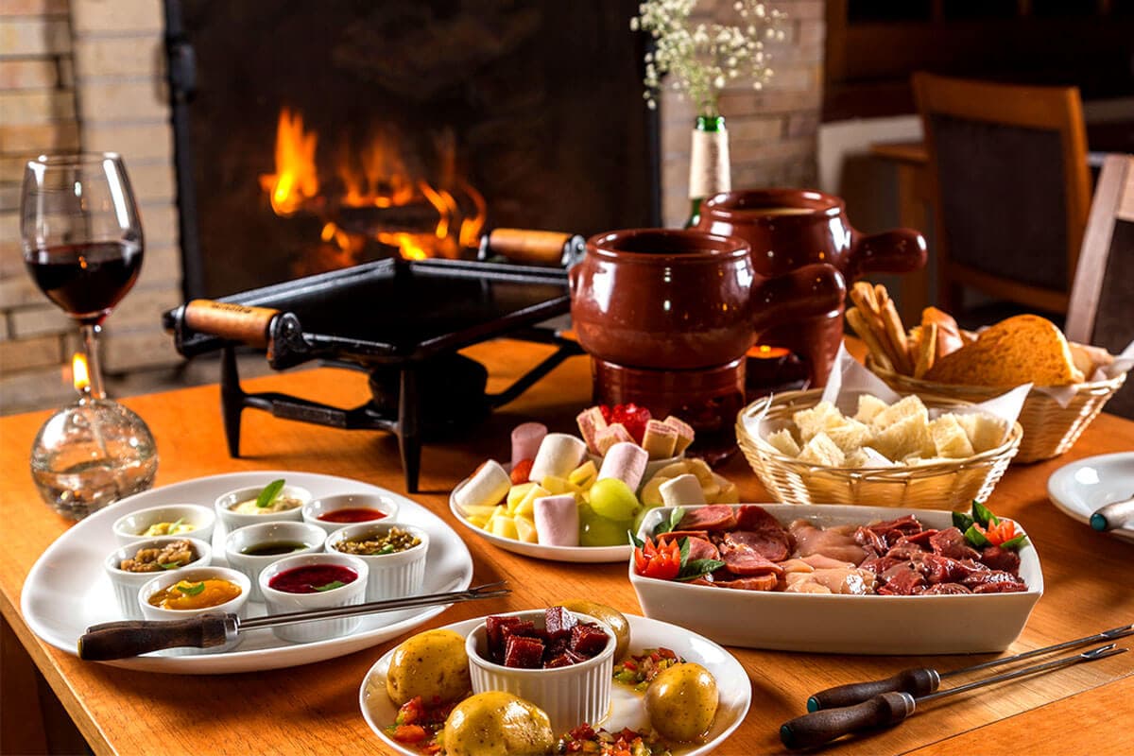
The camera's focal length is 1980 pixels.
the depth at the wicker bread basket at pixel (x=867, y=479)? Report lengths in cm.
145 centimetres
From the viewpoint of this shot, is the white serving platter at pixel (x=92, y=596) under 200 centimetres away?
yes
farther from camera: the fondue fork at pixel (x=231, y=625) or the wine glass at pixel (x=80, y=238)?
the wine glass
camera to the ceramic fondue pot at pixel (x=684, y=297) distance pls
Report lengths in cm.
161 centimetres
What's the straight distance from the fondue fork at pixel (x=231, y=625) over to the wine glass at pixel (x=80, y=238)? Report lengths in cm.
42 centimetres
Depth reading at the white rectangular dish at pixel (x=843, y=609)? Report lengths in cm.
130 centimetres
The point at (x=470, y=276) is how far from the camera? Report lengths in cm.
192 centimetres
